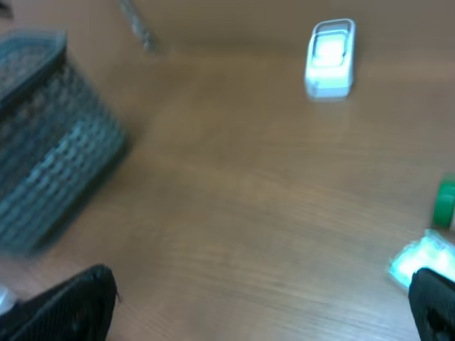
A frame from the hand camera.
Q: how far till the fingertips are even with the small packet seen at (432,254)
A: Roughly 24.5 centimeters
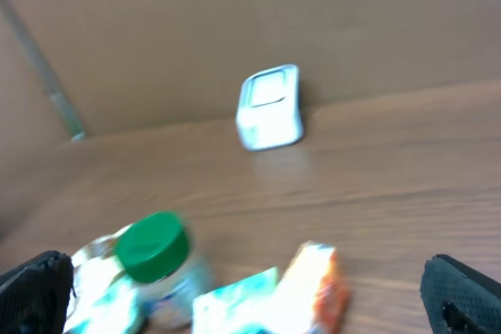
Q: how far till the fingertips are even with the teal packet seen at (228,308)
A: Roughly 12.9 centimeters
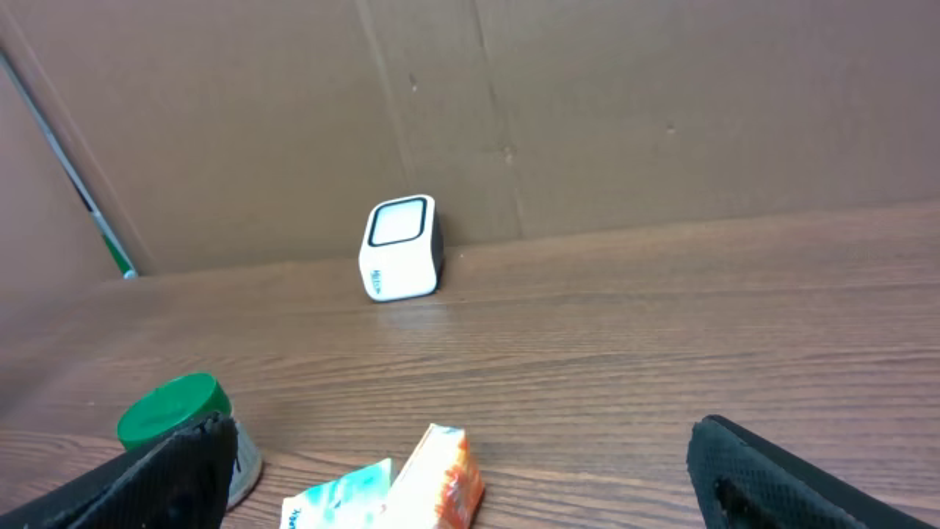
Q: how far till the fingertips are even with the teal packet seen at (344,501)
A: Roughly 12.5 centimeters
